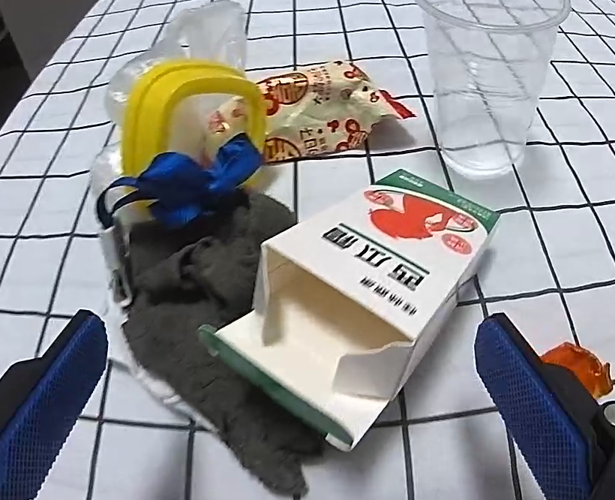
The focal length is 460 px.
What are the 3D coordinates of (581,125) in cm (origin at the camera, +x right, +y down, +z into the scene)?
(17.6, -7.3, 24.7)

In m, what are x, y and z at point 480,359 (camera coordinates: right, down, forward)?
(0.045, 0.030, 0.113)

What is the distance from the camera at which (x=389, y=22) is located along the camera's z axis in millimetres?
329

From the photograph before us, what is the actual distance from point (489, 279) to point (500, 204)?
0.045 meters

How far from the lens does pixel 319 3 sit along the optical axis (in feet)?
1.175

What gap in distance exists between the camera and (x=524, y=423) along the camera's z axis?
8.5 cm

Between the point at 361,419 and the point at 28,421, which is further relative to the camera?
the point at 361,419

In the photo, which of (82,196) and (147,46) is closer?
(82,196)

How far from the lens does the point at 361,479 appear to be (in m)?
0.148

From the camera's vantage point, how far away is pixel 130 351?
0.167 meters

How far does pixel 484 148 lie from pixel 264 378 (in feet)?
0.531

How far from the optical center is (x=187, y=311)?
165 mm

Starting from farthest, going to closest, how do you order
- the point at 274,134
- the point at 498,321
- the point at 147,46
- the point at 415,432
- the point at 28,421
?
the point at 147,46, the point at 274,134, the point at 415,432, the point at 498,321, the point at 28,421

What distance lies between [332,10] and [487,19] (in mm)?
193

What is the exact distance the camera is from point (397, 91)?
0.272 metres

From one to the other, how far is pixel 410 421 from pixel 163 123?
0.481 ft

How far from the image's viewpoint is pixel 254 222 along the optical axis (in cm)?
16.6

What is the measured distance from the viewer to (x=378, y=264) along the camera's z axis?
0.132m

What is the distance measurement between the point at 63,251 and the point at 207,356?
0.114m

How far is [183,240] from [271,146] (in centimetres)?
8.3

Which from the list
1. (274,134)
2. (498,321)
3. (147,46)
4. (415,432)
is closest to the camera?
(498,321)

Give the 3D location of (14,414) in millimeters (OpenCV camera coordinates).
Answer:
(-52, 32, 68)

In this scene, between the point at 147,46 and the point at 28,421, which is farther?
the point at 147,46
